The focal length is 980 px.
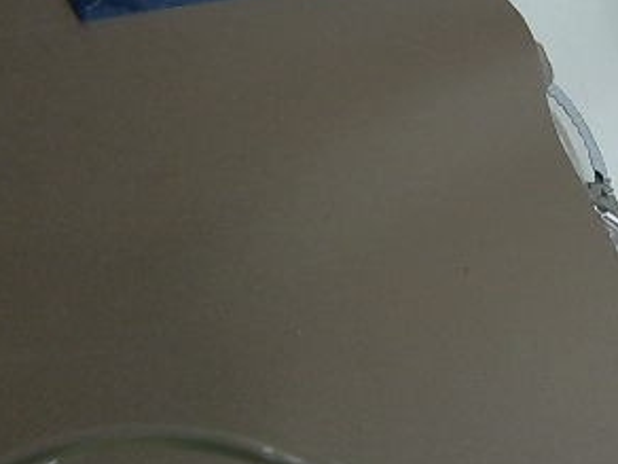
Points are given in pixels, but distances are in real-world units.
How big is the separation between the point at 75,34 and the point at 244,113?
56 millimetres

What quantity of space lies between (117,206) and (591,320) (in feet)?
0.735

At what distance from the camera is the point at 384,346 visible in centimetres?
31.0

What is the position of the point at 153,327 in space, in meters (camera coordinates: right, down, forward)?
(-0.038, 0.024, 0.255)

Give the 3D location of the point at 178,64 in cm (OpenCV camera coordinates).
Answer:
(-3.8, -4.9, 29.3)

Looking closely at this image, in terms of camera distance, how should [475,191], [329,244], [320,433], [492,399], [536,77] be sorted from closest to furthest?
[320,433]
[329,244]
[492,399]
[475,191]
[536,77]

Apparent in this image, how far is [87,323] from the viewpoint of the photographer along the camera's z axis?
243mm

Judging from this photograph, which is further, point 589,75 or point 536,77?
point 589,75

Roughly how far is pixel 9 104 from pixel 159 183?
4.3cm

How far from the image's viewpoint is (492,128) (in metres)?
0.403

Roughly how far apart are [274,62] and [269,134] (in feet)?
0.094

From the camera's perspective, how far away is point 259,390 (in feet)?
0.888

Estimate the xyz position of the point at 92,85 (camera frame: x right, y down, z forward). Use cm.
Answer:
(-5.7, -3.9, 26.9)

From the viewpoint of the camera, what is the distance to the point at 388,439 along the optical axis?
0.974ft

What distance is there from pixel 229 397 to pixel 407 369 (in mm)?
72

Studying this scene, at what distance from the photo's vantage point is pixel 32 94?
25.6 centimetres

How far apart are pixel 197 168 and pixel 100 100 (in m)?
0.032

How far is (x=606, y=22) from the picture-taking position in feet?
2.676

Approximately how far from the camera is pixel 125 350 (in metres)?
0.248

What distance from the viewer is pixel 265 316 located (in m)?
0.281

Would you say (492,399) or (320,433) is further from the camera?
(492,399)

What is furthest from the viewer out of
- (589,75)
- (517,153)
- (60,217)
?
(589,75)

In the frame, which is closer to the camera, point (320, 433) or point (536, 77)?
point (320, 433)
